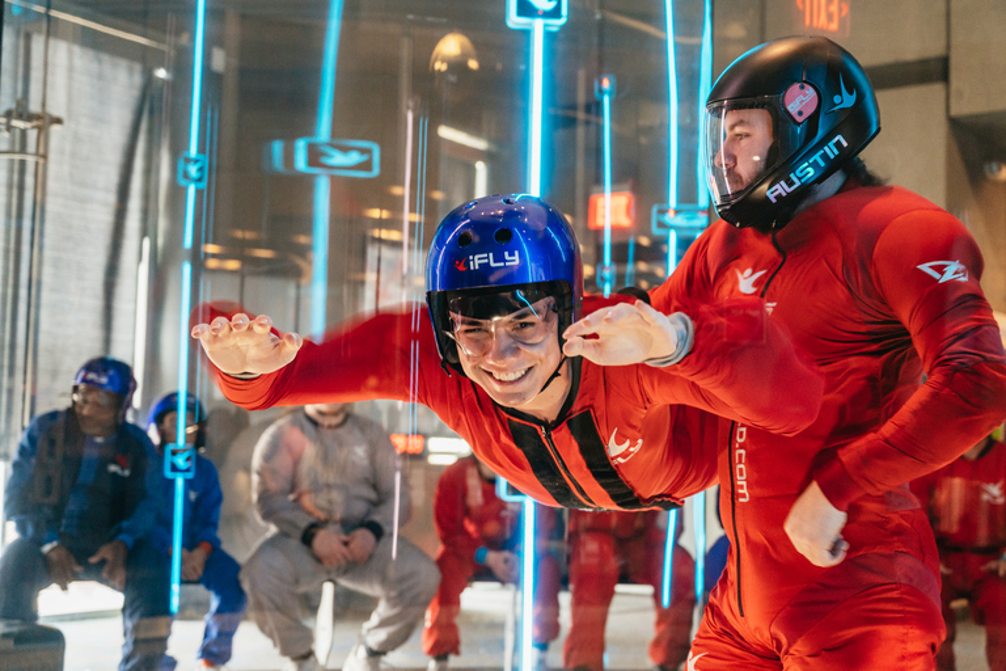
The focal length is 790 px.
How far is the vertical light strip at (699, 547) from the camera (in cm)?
261.3
